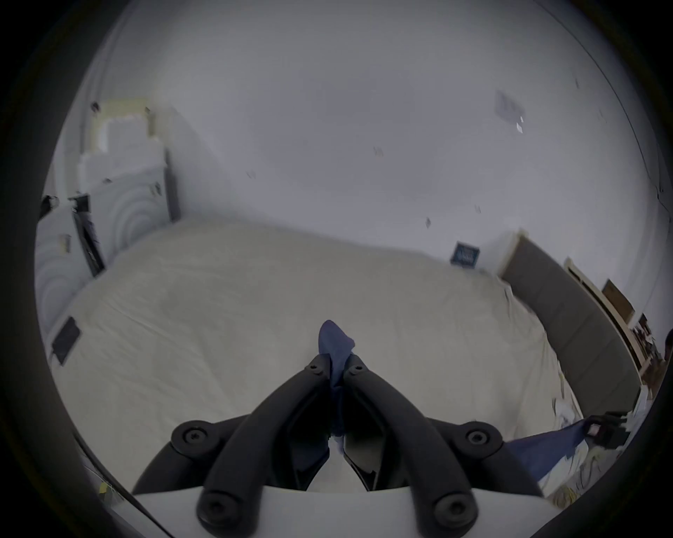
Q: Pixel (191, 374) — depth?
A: Close to 0.32 meters.
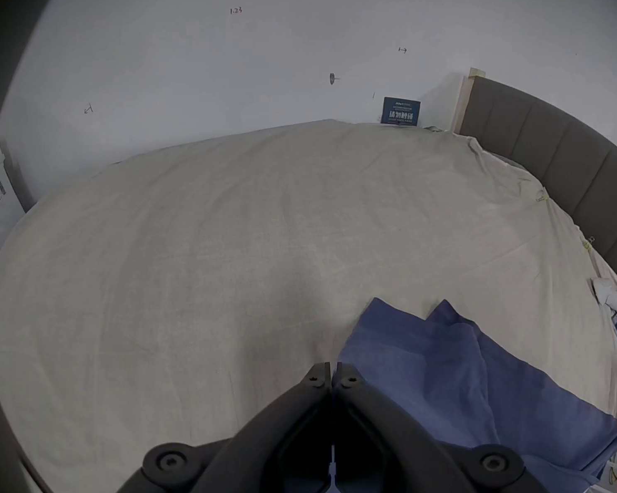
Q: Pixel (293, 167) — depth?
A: Close to 0.52 meters.
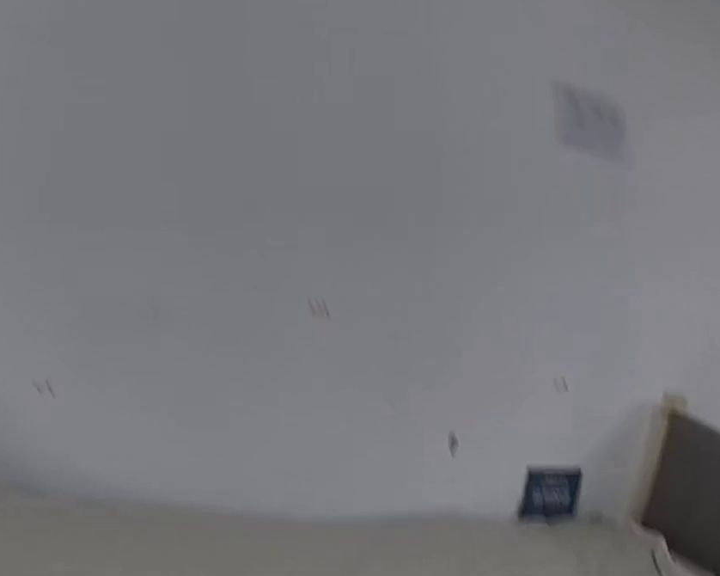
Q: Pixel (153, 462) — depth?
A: Close to 1.01 meters.
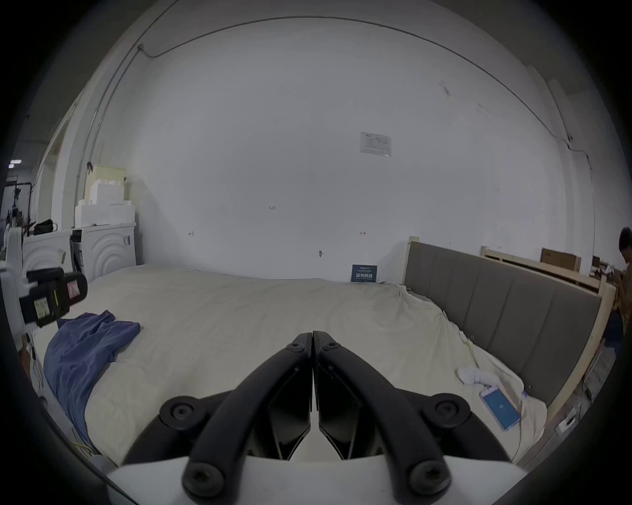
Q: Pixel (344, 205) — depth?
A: Close to 1.19 meters.
